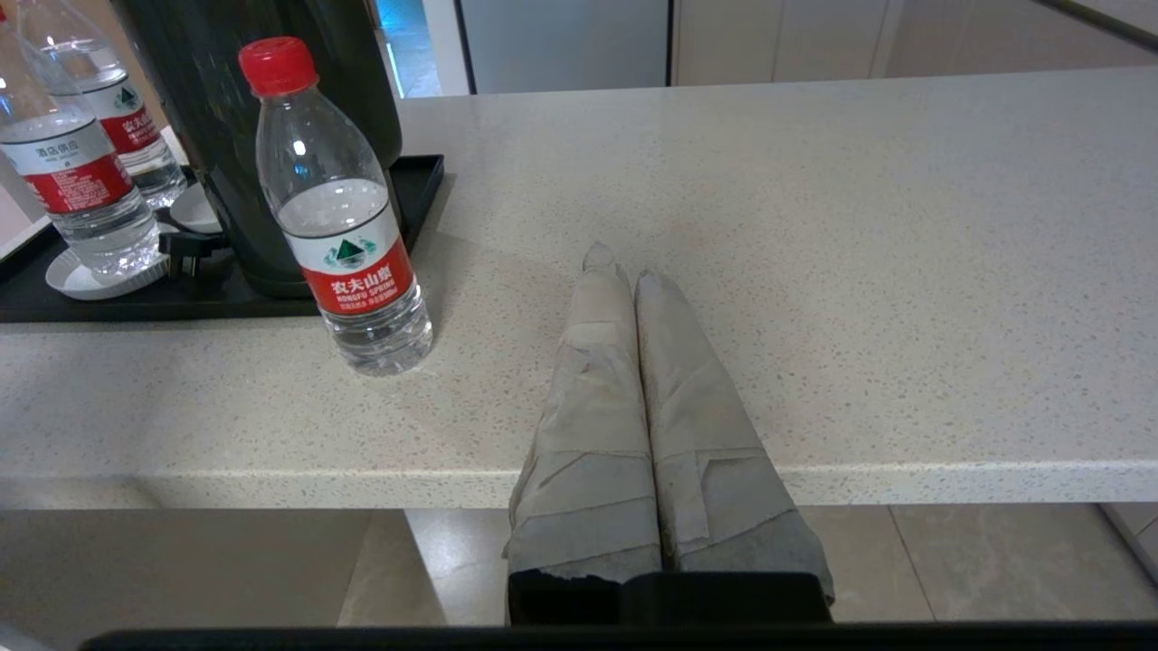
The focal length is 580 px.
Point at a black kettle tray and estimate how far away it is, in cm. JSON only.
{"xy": [178, 299], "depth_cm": 46.7}
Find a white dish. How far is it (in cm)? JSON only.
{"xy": [70, 277], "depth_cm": 48.3}
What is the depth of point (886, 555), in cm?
114.4
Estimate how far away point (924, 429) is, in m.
0.332
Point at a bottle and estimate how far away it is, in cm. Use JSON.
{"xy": [319, 170], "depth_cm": 29.5}
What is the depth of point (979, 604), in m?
1.073
